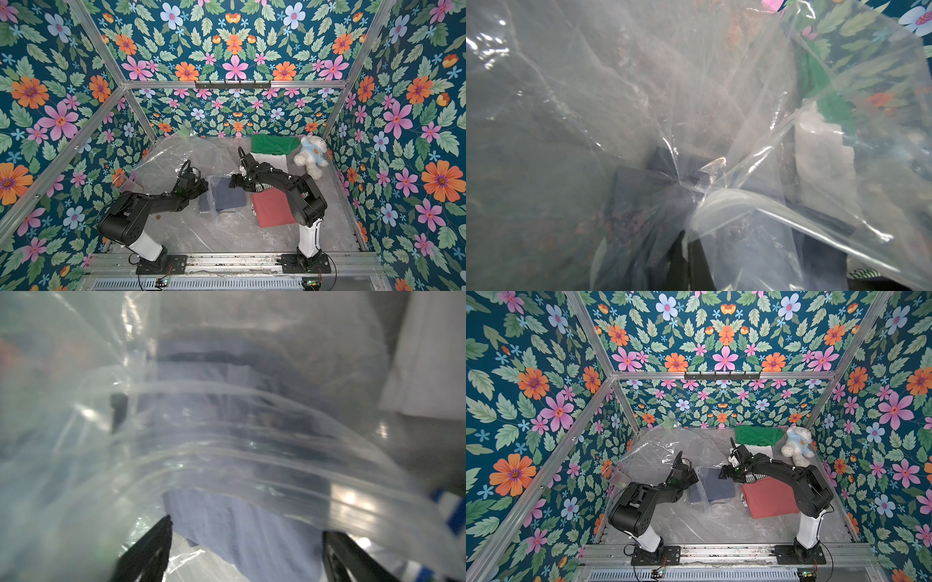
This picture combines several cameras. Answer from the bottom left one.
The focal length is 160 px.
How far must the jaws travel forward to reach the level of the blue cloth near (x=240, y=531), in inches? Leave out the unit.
1.0

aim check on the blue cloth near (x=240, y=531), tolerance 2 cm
no

